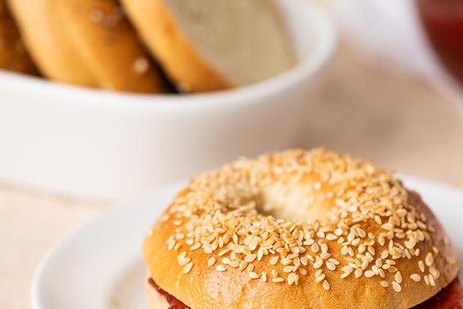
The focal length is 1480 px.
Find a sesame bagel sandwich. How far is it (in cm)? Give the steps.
Position in the image: (302, 272)
Endpoints: (146, 261), (457, 279)
Size in the image = √((457 - 146)² + (279 - 261)²) = 312 px
Physical size ≈ 9.8 cm
Distance = focal length · physical size / size in the image = 1480 · 9.8 / 312 = 46.5 cm
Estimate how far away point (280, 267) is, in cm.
45.7
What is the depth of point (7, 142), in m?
0.60
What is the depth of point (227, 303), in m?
0.46
